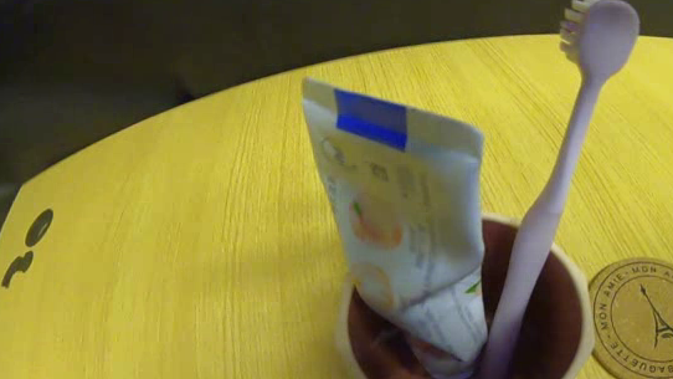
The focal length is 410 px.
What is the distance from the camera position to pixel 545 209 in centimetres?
10.6

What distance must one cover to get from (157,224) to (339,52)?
0.26 m

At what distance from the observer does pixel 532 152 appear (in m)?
0.27

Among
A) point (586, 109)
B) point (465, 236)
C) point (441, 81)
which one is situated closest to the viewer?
point (465, 236)

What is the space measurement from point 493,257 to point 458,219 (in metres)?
0.07

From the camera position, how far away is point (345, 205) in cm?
9.2

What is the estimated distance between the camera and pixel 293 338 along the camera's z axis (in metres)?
0.21

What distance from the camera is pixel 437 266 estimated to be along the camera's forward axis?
0.09 m

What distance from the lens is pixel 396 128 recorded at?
70 millimetres

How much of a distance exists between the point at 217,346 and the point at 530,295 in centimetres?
18.5

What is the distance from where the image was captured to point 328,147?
84 millimetres

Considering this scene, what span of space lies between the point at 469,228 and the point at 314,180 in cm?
22.4

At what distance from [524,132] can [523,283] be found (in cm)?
21.6

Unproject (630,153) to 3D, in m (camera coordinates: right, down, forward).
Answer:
(0.223, -0.044, 0.250)

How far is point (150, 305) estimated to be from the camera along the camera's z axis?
0.26m

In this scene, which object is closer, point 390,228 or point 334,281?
point 390,228

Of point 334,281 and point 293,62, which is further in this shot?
point 293,62

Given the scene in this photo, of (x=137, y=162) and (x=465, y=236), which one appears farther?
(x=137, y=162)

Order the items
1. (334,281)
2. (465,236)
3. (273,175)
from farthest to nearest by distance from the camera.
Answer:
1. (273,175)
2. (334,281)
3. (465,236)

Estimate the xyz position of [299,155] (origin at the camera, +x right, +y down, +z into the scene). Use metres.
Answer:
(-0.030, -0.031, 0.320)

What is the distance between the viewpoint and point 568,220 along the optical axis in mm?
220

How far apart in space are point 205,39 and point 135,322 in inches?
11.11

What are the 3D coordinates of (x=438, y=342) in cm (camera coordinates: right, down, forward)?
(3.0, 5.3, 10.9)
